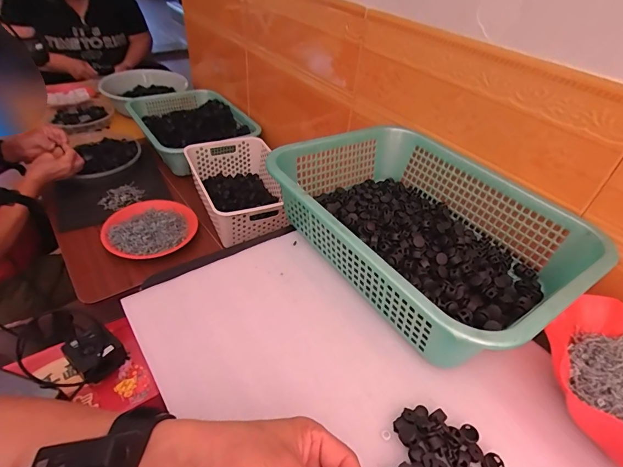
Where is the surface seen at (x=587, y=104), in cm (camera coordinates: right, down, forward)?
(32.9, -15.4, 43.7)

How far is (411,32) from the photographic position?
1.956 ft

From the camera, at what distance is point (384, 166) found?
66.6cm

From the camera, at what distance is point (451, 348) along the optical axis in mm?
370

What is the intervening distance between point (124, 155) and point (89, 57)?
1.226 metres

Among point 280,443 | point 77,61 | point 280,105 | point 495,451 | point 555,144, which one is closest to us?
point 280,443

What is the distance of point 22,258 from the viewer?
0.866 meters

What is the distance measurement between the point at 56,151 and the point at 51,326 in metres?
0.472

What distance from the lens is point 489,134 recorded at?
1.816ft

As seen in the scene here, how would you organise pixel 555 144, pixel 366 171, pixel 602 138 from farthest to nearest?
pixel 366 171 → pixel 555 144 → pixel 602 138

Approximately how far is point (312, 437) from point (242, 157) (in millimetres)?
861

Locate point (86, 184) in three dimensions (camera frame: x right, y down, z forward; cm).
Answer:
(-58.9, -12.7, 95.9)

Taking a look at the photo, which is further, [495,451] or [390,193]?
[390,193]

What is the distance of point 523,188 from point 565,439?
32.0 centimetres

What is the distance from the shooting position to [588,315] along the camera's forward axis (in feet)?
1.407

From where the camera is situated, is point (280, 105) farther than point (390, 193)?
Yes

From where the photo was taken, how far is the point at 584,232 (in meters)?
0.459

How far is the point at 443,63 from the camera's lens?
0.569 meters

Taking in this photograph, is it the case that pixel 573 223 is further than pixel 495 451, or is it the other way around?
pixel 573 223

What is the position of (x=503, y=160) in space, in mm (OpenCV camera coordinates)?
(287, -109, 547)

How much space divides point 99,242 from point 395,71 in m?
0.701

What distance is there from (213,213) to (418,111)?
0.450m

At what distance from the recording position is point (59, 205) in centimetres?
97.6
